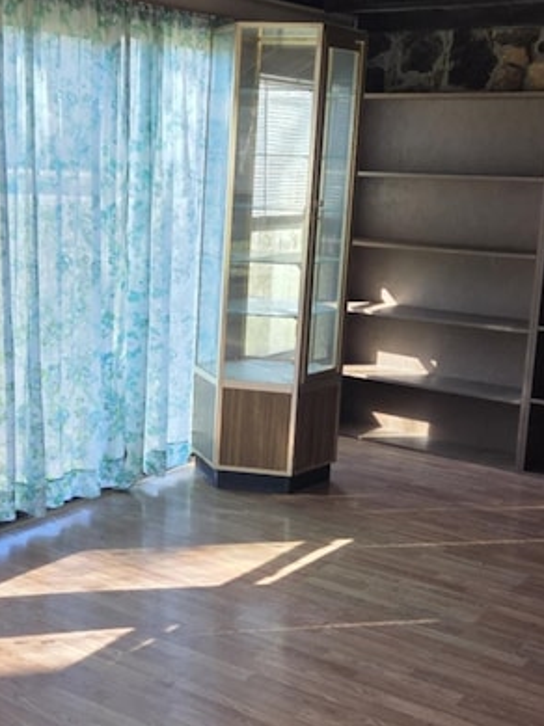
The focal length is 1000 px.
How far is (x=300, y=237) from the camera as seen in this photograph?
5027 mm

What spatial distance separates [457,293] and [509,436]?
92 centimetres

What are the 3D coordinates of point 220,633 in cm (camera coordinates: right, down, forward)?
(-19, 99, 365)

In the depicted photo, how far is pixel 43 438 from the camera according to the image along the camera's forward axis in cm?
460

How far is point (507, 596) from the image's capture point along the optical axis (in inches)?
161

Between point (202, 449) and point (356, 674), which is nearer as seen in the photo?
point (356, 674)

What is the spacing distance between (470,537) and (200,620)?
157cm

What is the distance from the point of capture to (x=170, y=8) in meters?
4.90

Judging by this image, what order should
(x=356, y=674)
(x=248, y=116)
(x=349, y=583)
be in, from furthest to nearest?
(x=248, y=116) > (x=349, y=583) > (x=356, y=674)

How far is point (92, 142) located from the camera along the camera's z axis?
15.0 feet

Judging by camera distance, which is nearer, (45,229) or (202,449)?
(45,229)

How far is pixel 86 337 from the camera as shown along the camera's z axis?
4722mm

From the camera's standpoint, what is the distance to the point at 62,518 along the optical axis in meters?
4.70

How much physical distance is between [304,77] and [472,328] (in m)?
1.95

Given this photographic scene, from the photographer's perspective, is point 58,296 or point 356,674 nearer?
point 356,674

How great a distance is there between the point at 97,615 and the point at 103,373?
1465 millimetres

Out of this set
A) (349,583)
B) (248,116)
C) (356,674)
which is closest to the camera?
(356,674)

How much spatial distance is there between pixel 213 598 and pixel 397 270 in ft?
9.85

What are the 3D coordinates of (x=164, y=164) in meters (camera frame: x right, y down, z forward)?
(-0.54, -1.00, 5.03)

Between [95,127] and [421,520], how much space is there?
7.97 feet

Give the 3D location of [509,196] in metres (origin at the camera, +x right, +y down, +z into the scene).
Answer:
(1.39, -0.98, 5.95)

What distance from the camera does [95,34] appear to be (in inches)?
177

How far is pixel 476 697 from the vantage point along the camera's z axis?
10.9ft
